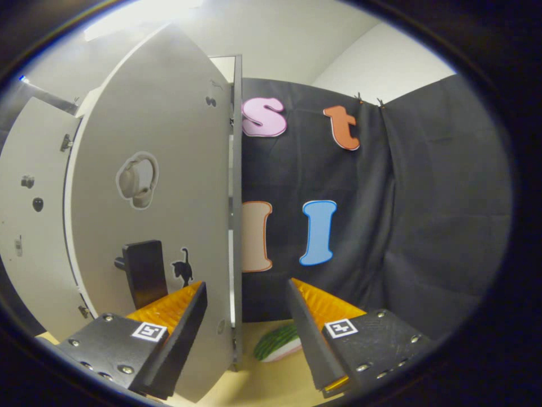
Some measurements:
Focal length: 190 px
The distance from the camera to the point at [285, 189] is 72 cm.
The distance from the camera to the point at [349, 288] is 79 cm.
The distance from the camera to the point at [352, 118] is 80 cm.
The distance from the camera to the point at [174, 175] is 17 cm.
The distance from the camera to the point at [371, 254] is 80 cm.
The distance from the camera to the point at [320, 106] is 77 cm.
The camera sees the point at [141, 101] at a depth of 11 cm.
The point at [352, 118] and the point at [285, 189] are 60 cm apart.
